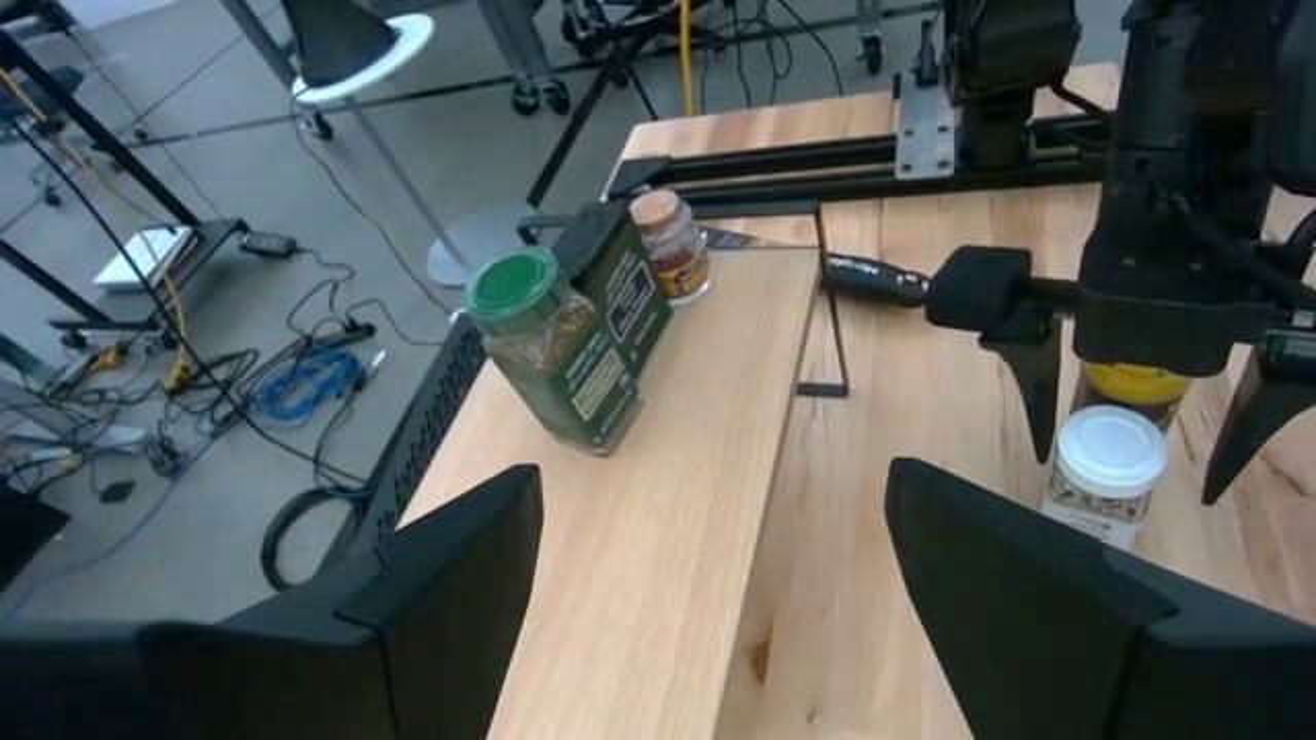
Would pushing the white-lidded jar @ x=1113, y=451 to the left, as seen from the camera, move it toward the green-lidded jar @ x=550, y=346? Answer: yes
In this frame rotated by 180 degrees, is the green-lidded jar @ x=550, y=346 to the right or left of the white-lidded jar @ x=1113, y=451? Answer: right
